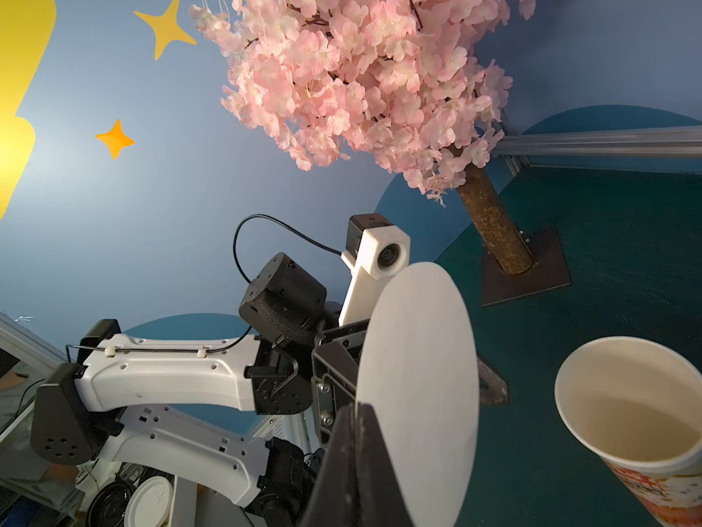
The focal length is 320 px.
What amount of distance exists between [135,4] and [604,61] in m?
0.790

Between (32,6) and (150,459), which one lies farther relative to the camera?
(32,6)

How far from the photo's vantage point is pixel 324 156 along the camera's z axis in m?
0.440

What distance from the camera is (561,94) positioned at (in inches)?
24.63

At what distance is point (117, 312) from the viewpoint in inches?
26.27

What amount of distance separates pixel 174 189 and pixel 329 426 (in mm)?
562

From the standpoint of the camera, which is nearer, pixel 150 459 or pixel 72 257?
pixel 150 459

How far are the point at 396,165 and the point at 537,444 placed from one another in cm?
38.1

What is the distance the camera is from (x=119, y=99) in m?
0.555

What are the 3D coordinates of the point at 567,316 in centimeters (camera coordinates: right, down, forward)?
(32.2, 7.3, 48.3)

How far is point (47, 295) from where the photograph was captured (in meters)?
0.621

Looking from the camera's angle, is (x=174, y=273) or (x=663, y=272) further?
(x=174, y=273)

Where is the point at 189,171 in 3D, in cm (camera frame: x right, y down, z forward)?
(-31.5, -16.9, 61.9)

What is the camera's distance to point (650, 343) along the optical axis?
23.7 centimetres

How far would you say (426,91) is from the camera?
401 mm

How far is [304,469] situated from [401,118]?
1.641 ft

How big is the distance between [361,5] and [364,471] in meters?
0.409

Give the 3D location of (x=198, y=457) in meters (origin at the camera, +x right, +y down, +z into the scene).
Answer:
(-0.201, 0.236, 0.431)

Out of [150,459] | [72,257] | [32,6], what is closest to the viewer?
[150,459]

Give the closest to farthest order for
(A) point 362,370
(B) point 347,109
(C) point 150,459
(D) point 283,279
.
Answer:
(A) point 362,370 → (D) point 283,279 → (B) point 347,109 → (C) point 150,459

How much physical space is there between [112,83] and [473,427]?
0.717m

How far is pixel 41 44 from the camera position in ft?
1.653

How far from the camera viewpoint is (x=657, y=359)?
239mm
